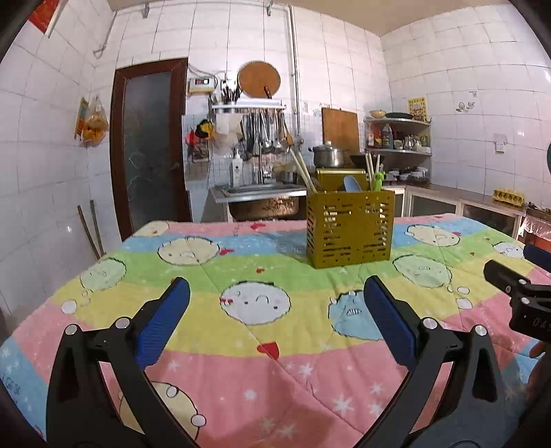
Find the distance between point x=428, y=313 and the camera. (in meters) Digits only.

0.200

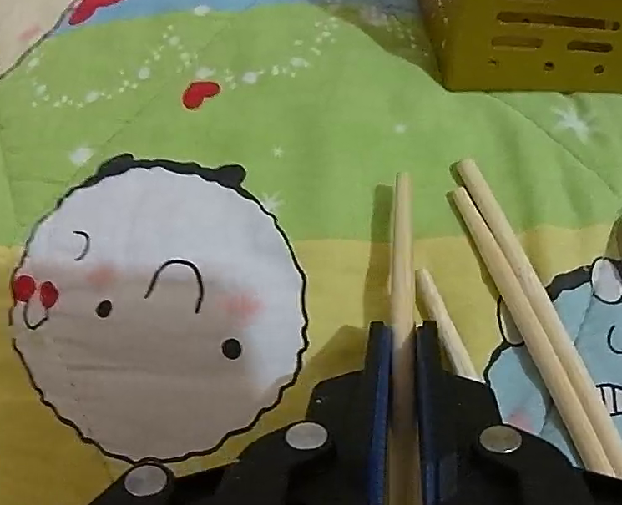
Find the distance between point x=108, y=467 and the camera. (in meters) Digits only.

0.119

